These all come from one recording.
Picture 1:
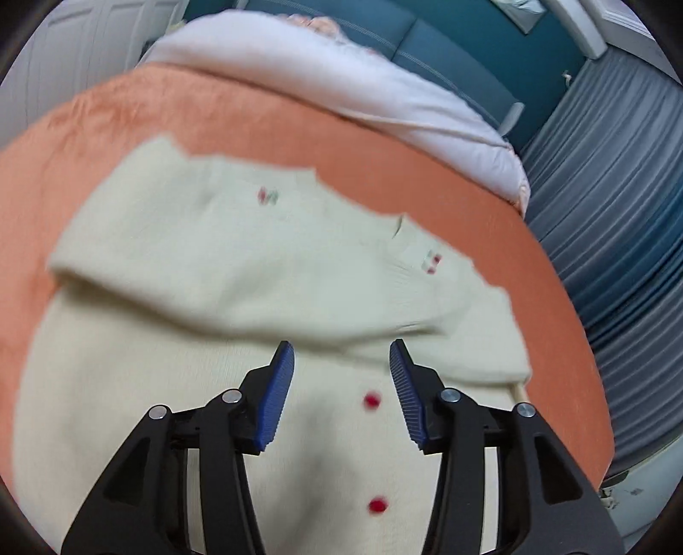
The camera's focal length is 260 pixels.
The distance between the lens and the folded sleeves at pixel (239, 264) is 18 cm.
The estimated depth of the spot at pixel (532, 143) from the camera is 146 cm.
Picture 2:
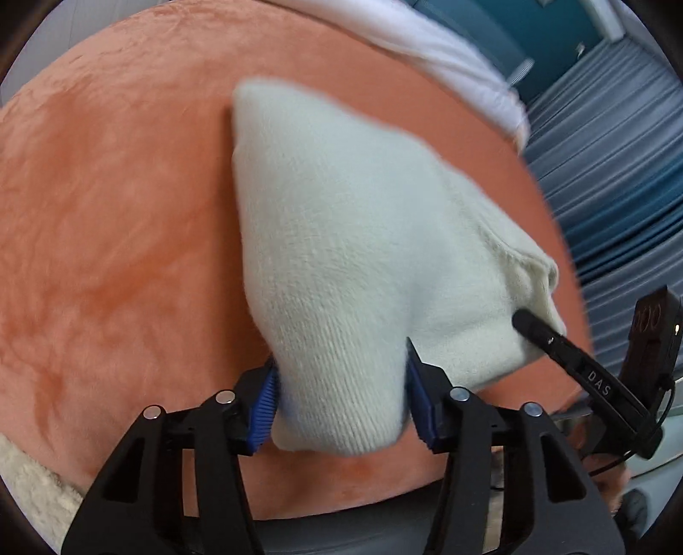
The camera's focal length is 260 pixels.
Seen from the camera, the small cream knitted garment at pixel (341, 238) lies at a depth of 11 cm.
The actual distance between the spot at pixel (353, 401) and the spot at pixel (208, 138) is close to 22 cm.
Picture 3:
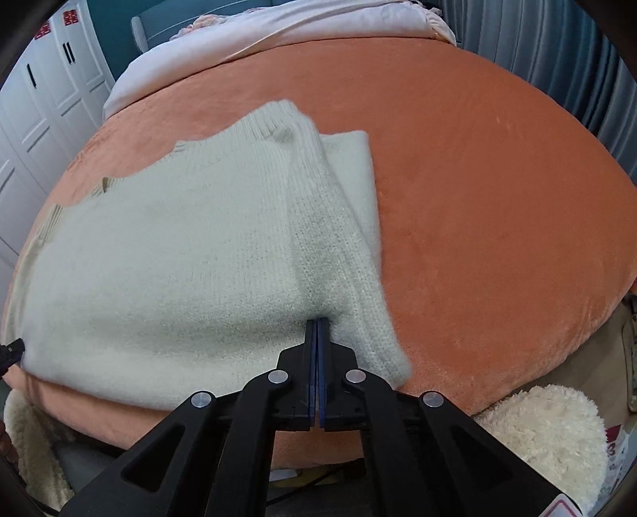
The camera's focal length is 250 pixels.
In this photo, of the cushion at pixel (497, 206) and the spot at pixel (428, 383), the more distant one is the cushion at pixel (497, 206).
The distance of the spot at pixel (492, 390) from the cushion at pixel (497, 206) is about 15 cm.
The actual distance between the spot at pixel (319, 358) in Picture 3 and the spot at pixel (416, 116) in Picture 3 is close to 29 cm.
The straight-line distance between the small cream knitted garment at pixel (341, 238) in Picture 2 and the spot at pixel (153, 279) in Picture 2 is 11 cm.
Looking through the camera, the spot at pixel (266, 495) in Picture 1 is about 11 cm away.
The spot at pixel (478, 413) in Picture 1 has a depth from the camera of 6 cm.
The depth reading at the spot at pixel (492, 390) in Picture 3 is 10 cm.
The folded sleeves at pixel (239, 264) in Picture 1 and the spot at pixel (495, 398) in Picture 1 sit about 28 cm from each other.
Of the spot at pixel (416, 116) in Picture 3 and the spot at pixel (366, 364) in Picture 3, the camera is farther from the spot at pixel (416, 116) in Picture 3.
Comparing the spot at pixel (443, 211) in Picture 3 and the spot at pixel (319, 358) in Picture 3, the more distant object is the spot at pixel (443, 211) in Picture 3.
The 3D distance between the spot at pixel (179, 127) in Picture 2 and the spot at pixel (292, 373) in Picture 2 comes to 22 cm.
